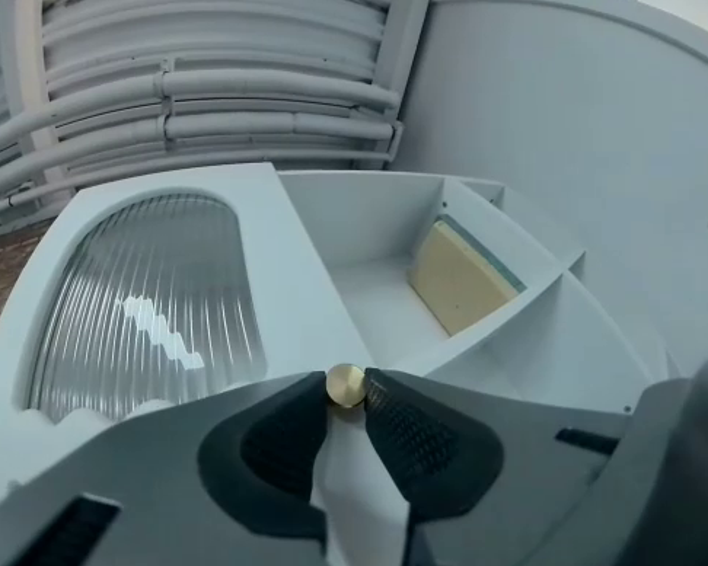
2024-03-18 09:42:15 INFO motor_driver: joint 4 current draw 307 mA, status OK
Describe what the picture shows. A wide-angle view from a gripper shows a white cabinet with a ribbed clear panel and open shelves, one holding a book-like object, beside a plain wall and some pale pipes.
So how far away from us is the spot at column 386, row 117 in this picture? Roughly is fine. 982 mm
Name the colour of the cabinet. White
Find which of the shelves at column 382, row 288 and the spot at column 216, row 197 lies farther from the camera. the shelves at column 382, row 288
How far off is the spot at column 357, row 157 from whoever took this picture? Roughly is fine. 1050 mm
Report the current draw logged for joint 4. 307 mA
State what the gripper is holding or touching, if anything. The gripper's fingertips are closed on a small round brass-coloured knob.
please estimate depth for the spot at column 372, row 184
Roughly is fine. 416 mm
